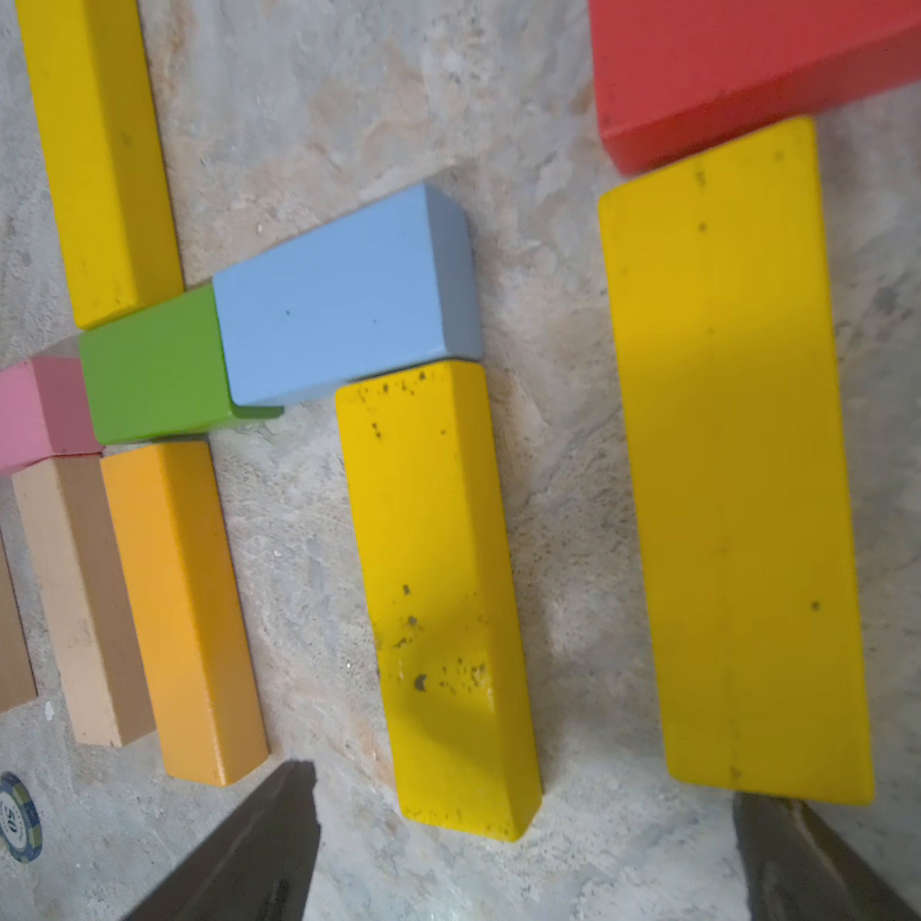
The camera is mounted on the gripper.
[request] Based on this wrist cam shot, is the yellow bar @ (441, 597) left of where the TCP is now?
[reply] Yes.
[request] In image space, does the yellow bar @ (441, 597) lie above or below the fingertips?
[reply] Above.
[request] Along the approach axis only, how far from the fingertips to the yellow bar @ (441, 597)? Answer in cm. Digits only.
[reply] 2.1
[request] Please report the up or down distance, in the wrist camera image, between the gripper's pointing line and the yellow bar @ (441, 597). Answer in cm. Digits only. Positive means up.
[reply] +2.3
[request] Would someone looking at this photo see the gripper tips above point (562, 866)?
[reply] Yes.
